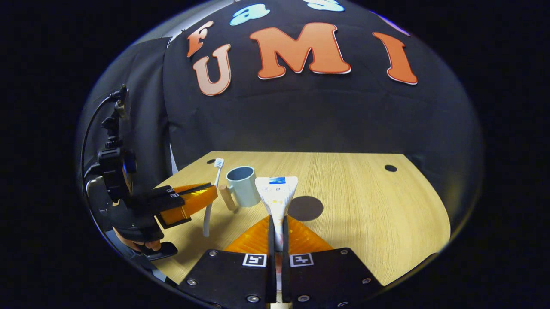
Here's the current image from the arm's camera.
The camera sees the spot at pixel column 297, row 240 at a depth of 91 mm.
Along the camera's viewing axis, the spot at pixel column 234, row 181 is 305 mm out.
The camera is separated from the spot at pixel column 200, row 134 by 757 mm.
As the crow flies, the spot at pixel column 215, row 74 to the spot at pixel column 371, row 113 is 713 mm.
